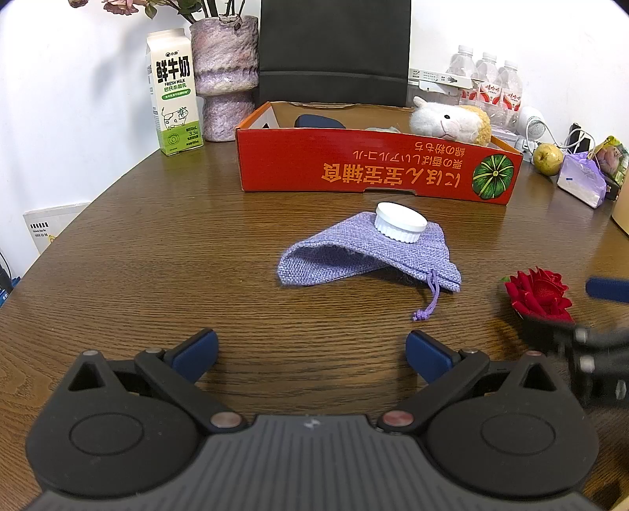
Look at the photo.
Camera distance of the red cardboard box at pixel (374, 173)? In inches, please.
11.5 inches
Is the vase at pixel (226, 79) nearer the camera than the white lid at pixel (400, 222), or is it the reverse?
the white lid
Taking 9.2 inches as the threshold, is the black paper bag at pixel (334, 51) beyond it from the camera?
yep
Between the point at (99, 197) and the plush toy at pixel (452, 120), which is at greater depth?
the point at (99, 197)
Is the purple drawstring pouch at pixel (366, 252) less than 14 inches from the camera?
yep
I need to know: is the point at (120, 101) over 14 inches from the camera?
yep
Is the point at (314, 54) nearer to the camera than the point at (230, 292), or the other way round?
the point at (230, 292)
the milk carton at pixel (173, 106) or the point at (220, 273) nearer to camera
the point at (220, 273)
